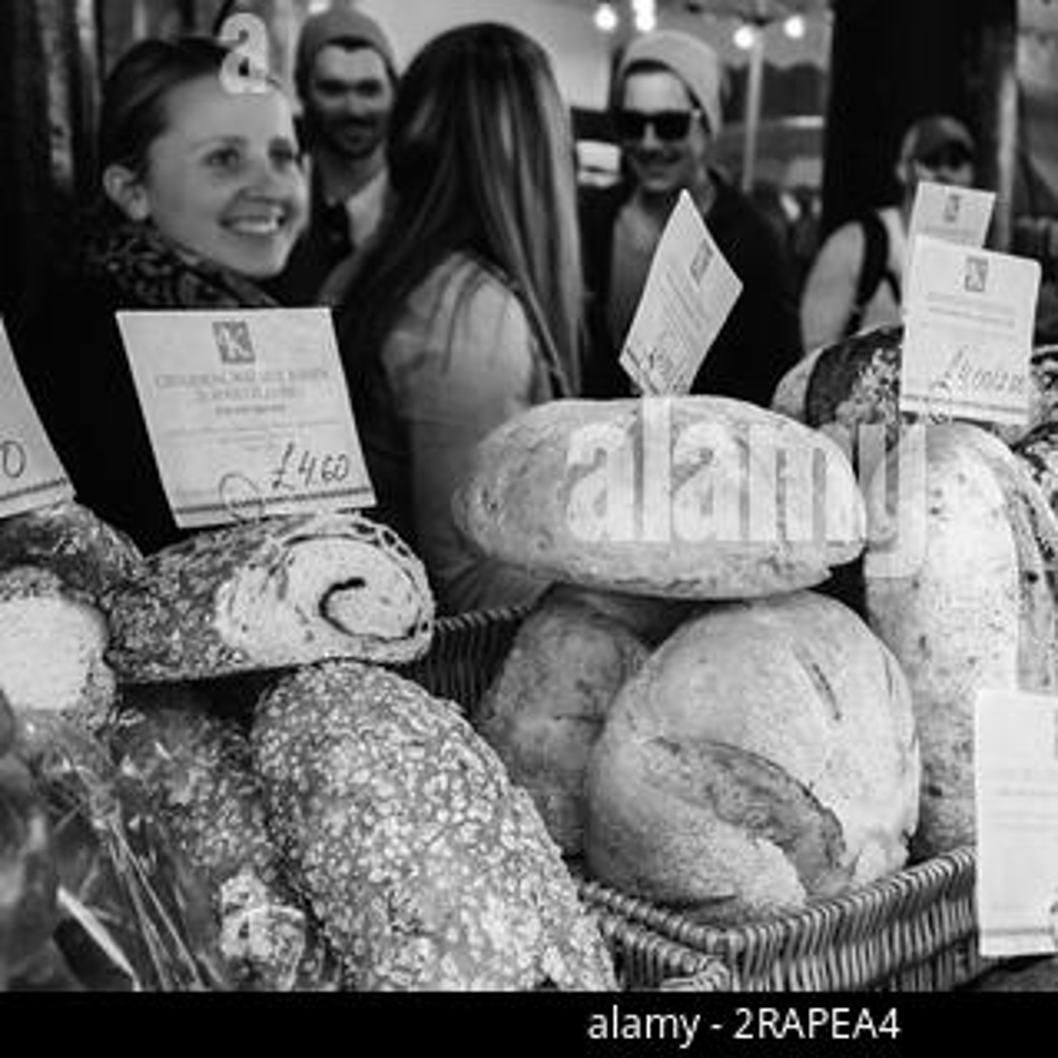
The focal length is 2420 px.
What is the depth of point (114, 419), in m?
2.044
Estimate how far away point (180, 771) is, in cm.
139.8
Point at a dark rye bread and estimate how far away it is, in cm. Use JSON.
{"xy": [416, 840], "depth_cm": 130.4}
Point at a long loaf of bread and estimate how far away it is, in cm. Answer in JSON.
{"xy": [273, 601], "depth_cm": 140.8}
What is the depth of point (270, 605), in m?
1.407
